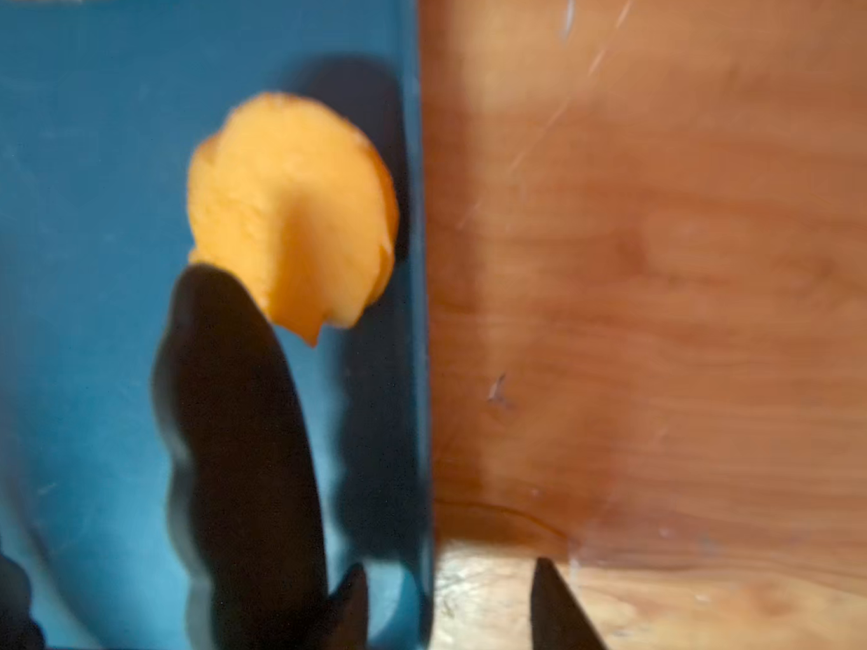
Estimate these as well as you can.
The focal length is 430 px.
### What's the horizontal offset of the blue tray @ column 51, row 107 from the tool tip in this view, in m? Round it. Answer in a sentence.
Compared with the fingertips, the blue tray @ column 51, row 107 sits off to the side by 0.09 metres to the left.

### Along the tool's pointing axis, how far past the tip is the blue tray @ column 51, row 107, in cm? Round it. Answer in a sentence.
In the pointing direction, the distance still to close between the jaws and the blue tray @ column 51, row 107 is 4 centimetres.

